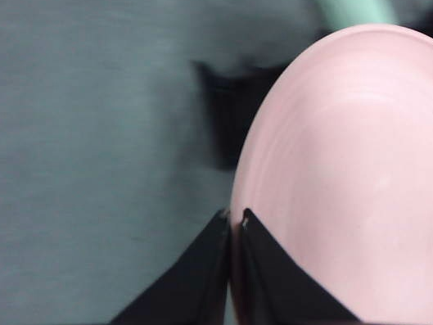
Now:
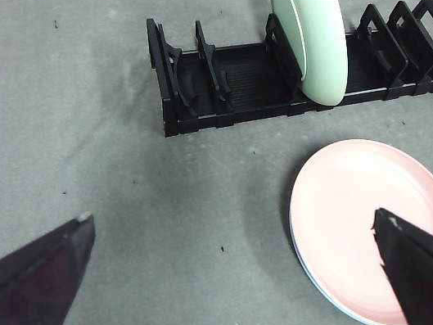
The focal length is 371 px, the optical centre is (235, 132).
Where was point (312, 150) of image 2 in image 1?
hidden
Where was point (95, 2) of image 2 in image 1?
[145, 35]
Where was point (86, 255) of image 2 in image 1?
on the gripper
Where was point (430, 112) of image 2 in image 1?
out of view
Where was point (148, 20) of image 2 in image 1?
[196, 64]
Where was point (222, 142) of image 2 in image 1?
hidden
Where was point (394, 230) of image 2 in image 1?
on the gripper
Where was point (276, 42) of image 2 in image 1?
hidden
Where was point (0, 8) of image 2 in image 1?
[62, 58]
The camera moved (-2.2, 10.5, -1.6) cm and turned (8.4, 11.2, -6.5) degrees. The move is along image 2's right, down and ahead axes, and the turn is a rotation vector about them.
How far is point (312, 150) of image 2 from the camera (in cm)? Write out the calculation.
In image 1: hidden, so can't triangulate
Estimated depth ≈ 47.3 cm
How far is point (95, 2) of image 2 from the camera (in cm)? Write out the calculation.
In image 1: (145, 35)
Lens distortion: small
Corrected for the turn = (145, 35) rotated by (-8.4, -11.2, 6.5) degrees = (77, 73)
Disparity in y = 73 - 2 = 71 px
Pixels from centre = 73 - 132 = -59 px
Depth = (focal length · move down - pixels from centre · move ahead) / disparity = (371 · 10.5 - (-59) · (-1.6)) / 71 = (3895.5 - 94.4) / 71 = 3801.1 / 71 = 53.5 cm
